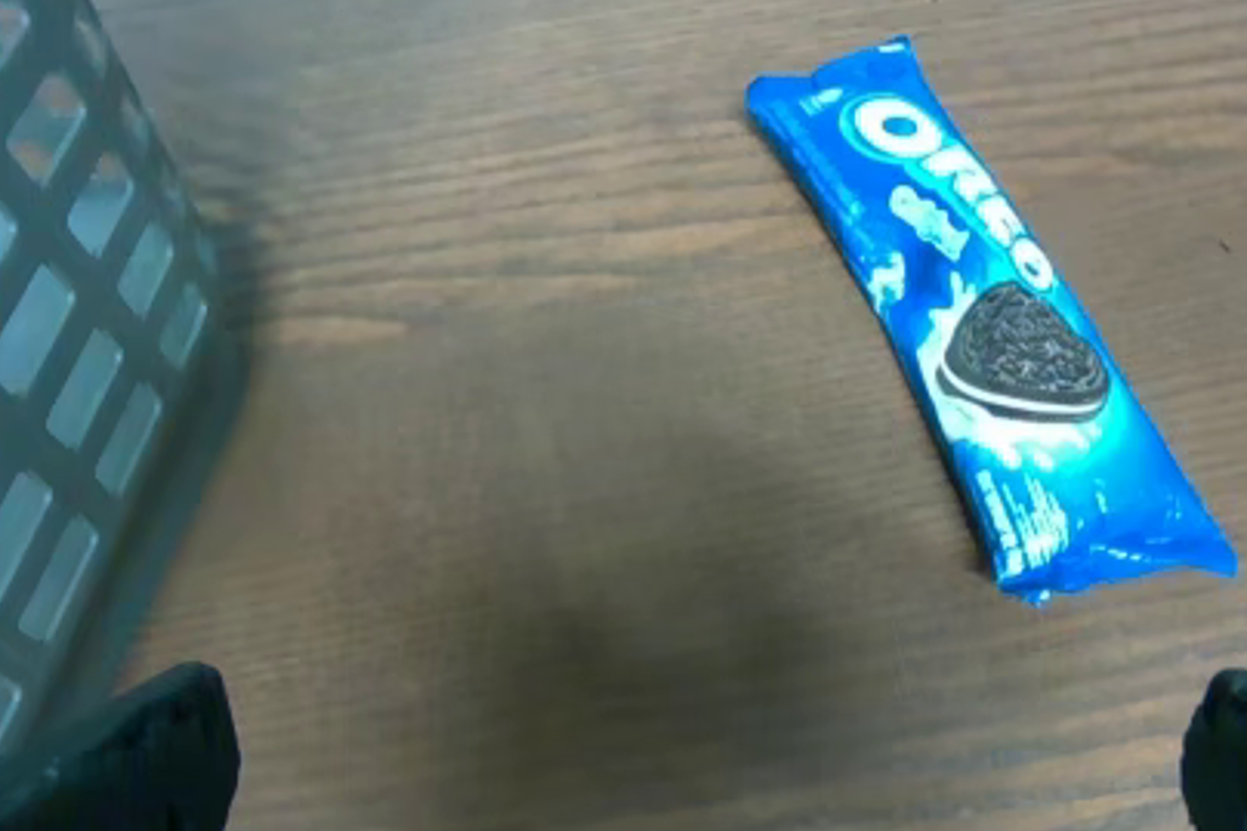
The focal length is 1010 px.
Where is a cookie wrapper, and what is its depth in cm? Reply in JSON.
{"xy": [1088, 511], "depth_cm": 24.2}
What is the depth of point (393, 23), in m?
0.403
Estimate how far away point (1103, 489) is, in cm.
24.4
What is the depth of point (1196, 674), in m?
0.242
